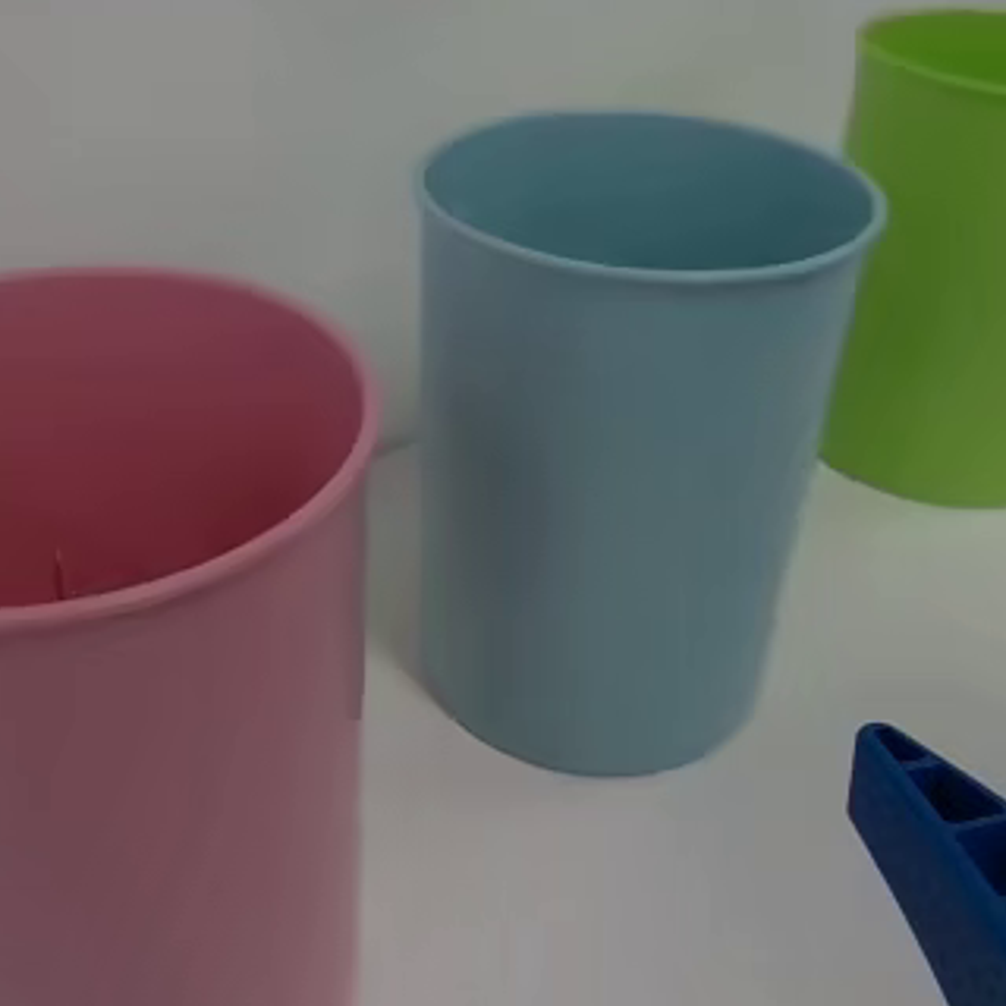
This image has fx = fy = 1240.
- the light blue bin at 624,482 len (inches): 10.6
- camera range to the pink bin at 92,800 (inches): 10.8
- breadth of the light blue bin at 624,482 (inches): 5.7
